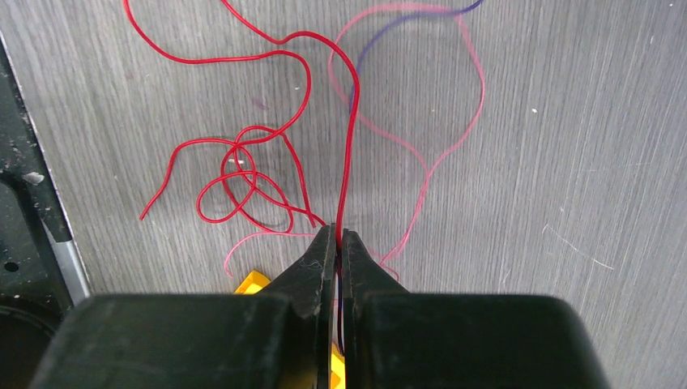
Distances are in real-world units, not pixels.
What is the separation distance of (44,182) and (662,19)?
0.386 m

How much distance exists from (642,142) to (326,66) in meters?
0.246

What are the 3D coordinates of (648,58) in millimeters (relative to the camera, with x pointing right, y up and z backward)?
(206, 93, -236)

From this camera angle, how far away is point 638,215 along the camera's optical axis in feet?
0.946

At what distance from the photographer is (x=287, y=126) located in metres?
0.201

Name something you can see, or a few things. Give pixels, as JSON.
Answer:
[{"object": "red wire", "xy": [350, 121]}]

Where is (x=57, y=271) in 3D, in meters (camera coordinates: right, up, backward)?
(-0.170, -0.044, -0.204)

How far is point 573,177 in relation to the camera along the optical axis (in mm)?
259

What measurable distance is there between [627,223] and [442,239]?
16.8cm

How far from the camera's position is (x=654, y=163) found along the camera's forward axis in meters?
0.271

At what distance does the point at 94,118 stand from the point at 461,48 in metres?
0.206

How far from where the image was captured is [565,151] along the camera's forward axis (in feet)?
0.819

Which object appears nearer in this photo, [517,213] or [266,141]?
[266,141]

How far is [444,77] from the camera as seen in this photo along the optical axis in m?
0.211

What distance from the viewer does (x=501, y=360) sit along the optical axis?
31 mm

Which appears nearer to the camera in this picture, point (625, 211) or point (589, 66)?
point (589, 66)

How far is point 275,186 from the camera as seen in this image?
0.699ft

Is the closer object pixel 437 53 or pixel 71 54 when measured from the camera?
pixel 71 54
